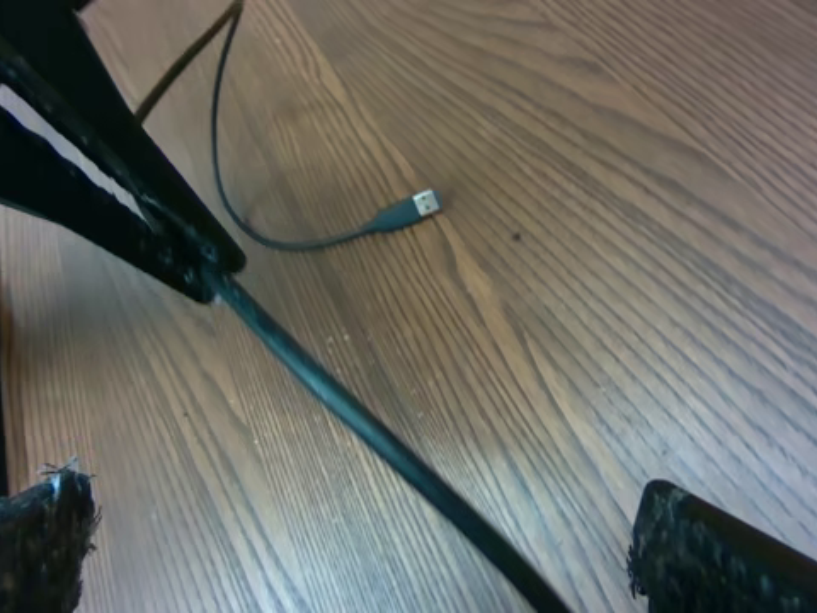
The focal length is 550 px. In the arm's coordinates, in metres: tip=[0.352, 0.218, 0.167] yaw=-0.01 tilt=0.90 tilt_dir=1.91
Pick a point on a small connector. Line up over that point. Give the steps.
Small connector: pixel (417, 206)
Spot straight below the gripper: (529, 523)
Gap right in the picture ≈ -0.046 m
Gap up in the picture ≈ 0.173 m
Picture right, in the arm's axes = (cos(yaw), sin(yaw)) = (cos(-0.01), sin(-0.01)) = (1.000, -0.010)
Picture up, in the arm's axes = (-sin(yaw), cos(yaw)) = (0.010, 1.000)
Move = gap right × picture right + gap up × picture up = -0.046 × (1.000, -0.010) + 0.173 × (0.010, 1.000) = (-0.044, 0.173) m
Goal = tip + move = (0.352, 0.218) + (-0.044, 0.173) = (0.308, 0.391) m
Distance to move = √((-0.044)² + 0.173²) = 0.179 m
Already lined up (within 0.02 m)? 0.179 ≥ 0.02, so no
